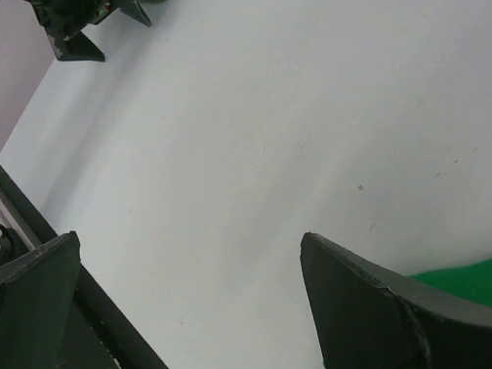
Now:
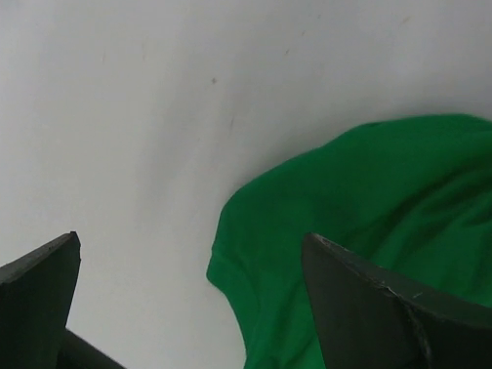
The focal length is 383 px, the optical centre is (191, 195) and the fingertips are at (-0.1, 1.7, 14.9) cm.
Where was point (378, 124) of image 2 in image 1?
out of view
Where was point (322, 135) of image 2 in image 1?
[466, 259]
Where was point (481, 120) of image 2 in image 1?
out of view
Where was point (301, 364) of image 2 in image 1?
out of view
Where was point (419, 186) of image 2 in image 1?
out of view
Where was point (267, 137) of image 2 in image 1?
[404, 247]
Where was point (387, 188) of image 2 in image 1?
out of view
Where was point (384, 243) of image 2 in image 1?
out of view
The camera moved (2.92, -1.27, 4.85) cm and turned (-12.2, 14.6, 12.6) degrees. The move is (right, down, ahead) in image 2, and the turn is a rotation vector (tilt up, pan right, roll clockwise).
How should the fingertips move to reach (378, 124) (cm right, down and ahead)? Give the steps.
In image 1: out of view, so can't triangulate
Depth ≈ 24.6 cm
Right of the camera ≈ 12.2 cm
Down from the camera ≈ -4.6 cm
Offset = (right, down, depth) - fingertips = (12.2, -4.6, 24.6) - (-0.1, 1.7, 14.9) = (12.3, -6.3, 9.7) cm
Between the fingers? no
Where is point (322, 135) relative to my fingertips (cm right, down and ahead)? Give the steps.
In image 1: (466, 259)
Lens distortion: small, but there's too little parallax to triangulate reliably
Depth ≈ 27.2 cm
Right of the camera = (x - centre x) * depth / focal length = (322 - 191) * 27.2 / 383 = 9.3 cm
Down from the camera = (y - centre y) * depth / focal length = (135 - 195) * 27.2 / 383 = -4.3 cm
Offset = (right, down, depth) - fingertips = (9.3, -4.3, 27.2) - (-0.1, 1.7, 14.9) = (9.4, -6.0, 12.3) cm
Between the fingers? no
